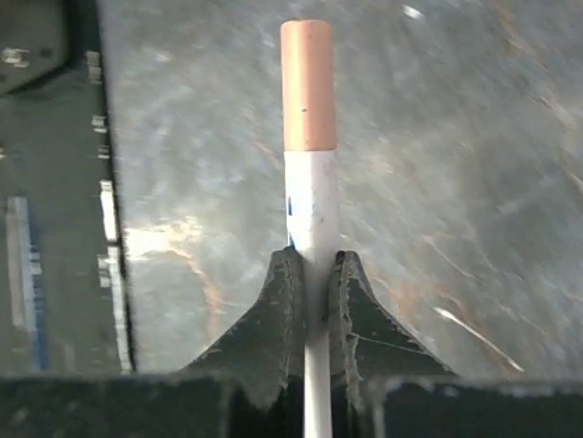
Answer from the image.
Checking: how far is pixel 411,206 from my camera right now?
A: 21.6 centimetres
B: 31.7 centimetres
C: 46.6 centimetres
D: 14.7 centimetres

A

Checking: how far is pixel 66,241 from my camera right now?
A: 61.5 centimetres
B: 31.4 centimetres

B

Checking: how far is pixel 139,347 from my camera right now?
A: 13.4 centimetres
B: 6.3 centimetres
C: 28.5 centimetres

C

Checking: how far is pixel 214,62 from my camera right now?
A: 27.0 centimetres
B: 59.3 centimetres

A

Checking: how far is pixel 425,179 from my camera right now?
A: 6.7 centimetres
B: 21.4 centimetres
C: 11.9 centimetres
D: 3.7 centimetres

B

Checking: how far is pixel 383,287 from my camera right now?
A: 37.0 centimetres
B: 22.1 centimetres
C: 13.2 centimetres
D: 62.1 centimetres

B

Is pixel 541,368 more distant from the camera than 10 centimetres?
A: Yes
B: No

A

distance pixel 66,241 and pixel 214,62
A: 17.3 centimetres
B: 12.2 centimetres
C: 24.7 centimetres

B

